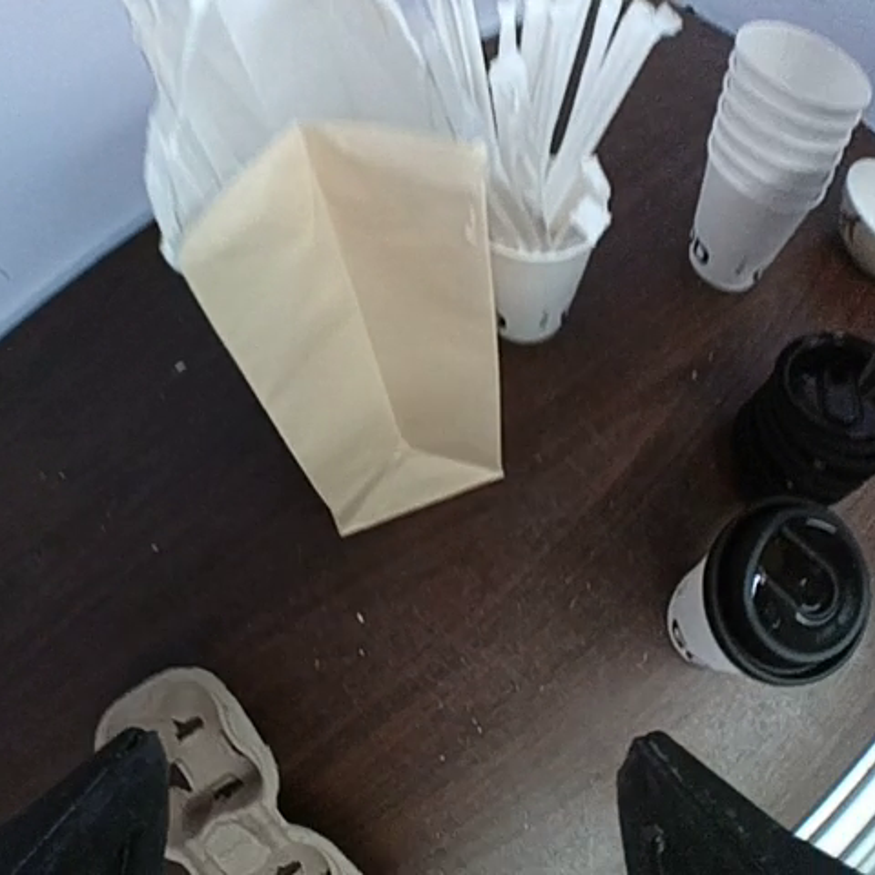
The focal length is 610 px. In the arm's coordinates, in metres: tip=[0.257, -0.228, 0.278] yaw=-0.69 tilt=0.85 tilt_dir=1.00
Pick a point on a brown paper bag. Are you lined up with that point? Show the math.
Brown paper bag: pixel (338, 265)
Going straight down, the gripper lands at: (452, 730)
Error right in the picture ≈ -0.026 m
Error up in the picture ≈ 0.155 m
Picture right, in the arm's axes = (cos(yaw), sin(yaw)) = (cos(-0.69), sin(-0.69)) = (0.771, -0.637)
Picture up, in the arm's axes = (-sin(yaw), cos(yaw)) = (0.637, 0.771)
Move = error right · picture right + error up · picture up = -0.026 · (0.771, -0.637) + 0.155 · (0.637, 0.771) = (0.079, 0.136) m
Goal = tip + move = (0.257, -0.228) + (0.079, 0.136) = (0.336, -0.092) m
Distance to move = √(0.079² + 0.136²) = 0.157 m
Lined up (within 0.02 m)? 0.157 ≥ 0.02, so no
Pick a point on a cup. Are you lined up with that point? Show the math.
Cup: pixel (775, 609)
Going straight down, the gripper lands at: (452, 730)
Error right in the picture ≈ 0.147 m
Error up in the picture ≈ 0.042 m
Picture right, in the arm's axes = (cos(yaw), sin(yaw)) = (cos(-0.69), sin(-0.69)) = (0.771, -0.637)
Picture up, in the arm's axes = (-sin(yaw), cos(yaw)) = (0.637, 0.771)
Move = error right · picture right + error up · picture up = 0.147 · (0.771, -0.637) + 0.042 · (0.637, 0.771) = (0.140, -0.061) m
Goal = tip + move = (0.257, -0.228) + (0.140, -0.061) = (0.397, -0.289) m
Distance to move = √(0.140² + (-0.061)²) = 0.153 m
Lined up (within 0.02 m)? 0.153 ≥ 0.02, so no
